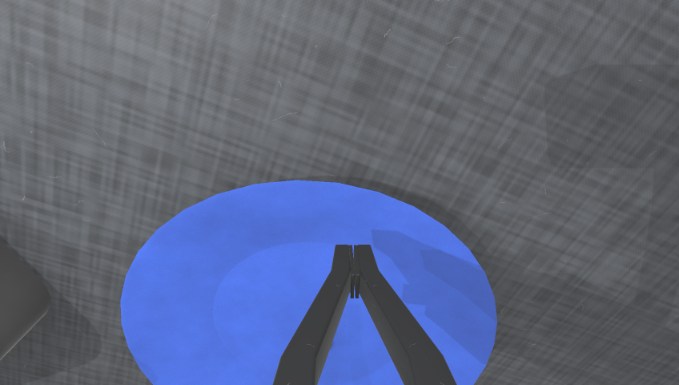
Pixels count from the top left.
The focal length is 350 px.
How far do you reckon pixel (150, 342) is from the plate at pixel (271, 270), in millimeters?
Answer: 102 millimeters
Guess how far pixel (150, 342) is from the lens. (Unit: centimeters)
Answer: 25 centimeters
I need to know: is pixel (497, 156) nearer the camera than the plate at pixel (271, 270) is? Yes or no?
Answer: yes
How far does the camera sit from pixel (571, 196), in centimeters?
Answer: 22 centimeters
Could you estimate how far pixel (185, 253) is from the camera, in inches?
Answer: 9 inches
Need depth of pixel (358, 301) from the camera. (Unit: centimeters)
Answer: 25 centimeters
